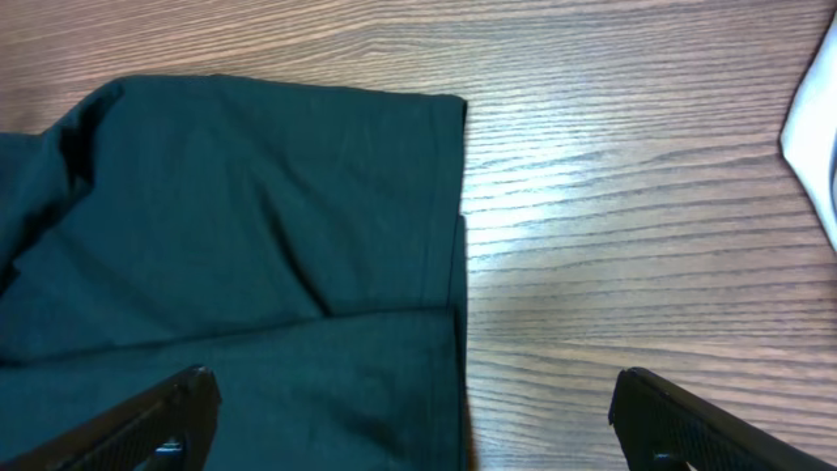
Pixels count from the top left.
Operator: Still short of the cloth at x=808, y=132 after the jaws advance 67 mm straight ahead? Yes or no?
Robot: yes
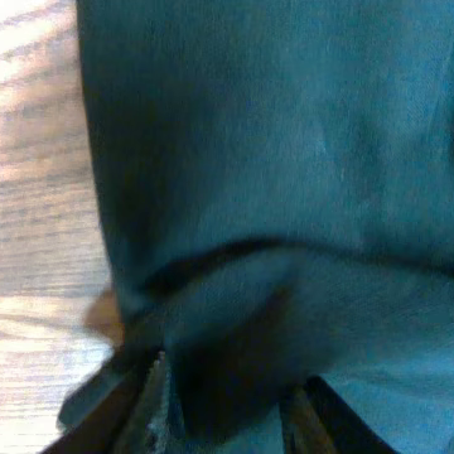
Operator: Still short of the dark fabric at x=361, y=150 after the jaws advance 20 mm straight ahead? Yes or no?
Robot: yes
